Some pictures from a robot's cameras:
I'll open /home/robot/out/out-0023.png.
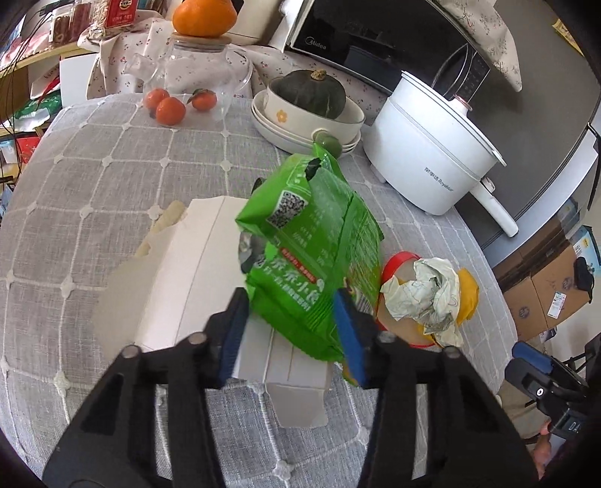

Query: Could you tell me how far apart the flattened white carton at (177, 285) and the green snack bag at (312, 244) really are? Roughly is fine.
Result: 8 cm
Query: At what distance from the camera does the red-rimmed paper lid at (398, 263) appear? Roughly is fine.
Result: 21 cm
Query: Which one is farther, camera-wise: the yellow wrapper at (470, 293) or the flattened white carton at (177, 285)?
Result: the yellow wrapper
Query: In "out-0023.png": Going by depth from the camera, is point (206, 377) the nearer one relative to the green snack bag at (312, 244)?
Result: yes
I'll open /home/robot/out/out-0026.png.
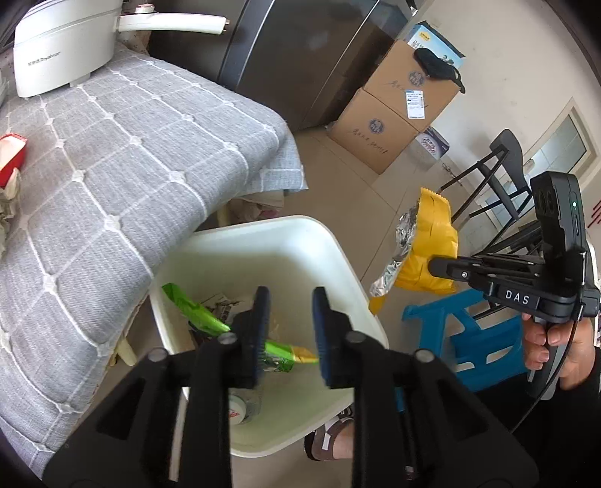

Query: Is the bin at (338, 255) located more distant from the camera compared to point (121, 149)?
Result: yes
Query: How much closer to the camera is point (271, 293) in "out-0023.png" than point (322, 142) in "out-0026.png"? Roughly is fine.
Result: 86 cm
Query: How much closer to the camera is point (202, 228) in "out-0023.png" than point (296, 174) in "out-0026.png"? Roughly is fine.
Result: 19 cm
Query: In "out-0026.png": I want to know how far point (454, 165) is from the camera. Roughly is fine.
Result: 203 cm
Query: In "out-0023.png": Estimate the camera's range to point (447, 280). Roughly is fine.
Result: 16 cm
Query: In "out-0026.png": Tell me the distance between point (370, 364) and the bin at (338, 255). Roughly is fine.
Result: 23 cm
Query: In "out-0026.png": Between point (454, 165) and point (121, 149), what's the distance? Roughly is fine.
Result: 282 cm
